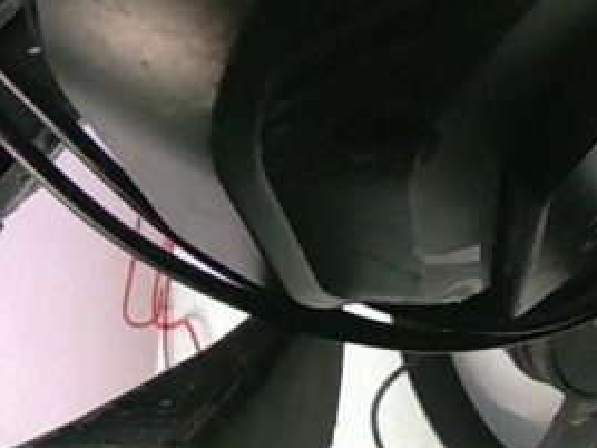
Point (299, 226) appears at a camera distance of 9 centimeters.
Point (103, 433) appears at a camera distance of 9 centimeters.
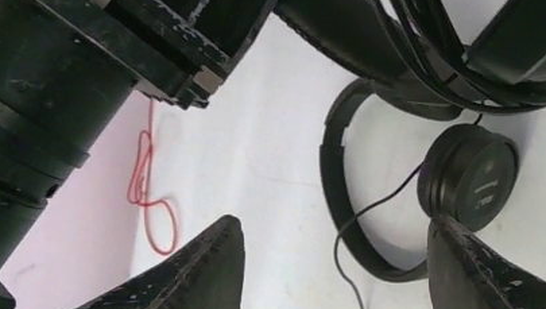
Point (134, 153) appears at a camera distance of 89 centimeters.
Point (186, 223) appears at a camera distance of 72 centimeters.
